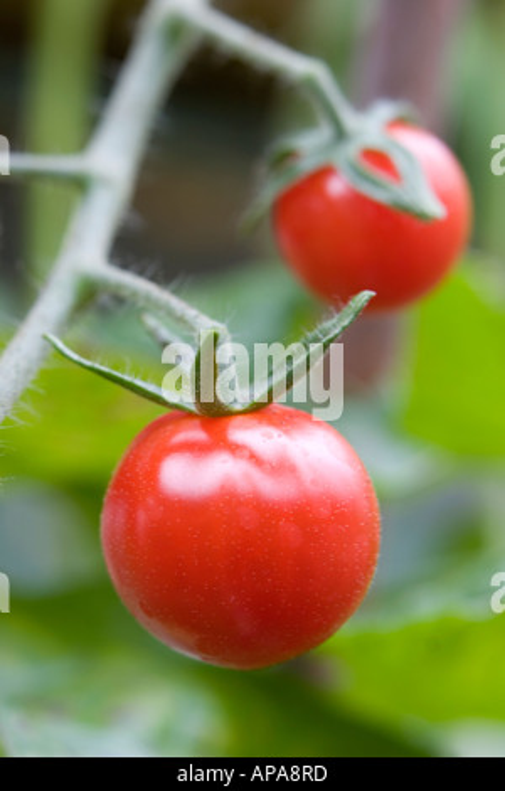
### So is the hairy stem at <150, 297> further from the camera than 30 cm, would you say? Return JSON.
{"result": false}

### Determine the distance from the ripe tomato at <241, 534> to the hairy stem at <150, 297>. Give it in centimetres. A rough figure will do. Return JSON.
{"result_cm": 3}

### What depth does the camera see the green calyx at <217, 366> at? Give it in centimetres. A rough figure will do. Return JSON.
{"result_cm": 18}

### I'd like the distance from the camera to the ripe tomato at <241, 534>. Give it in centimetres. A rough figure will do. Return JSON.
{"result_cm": 17}

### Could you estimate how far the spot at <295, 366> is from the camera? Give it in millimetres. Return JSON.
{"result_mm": 175}

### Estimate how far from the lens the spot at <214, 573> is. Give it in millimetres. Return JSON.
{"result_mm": 173}

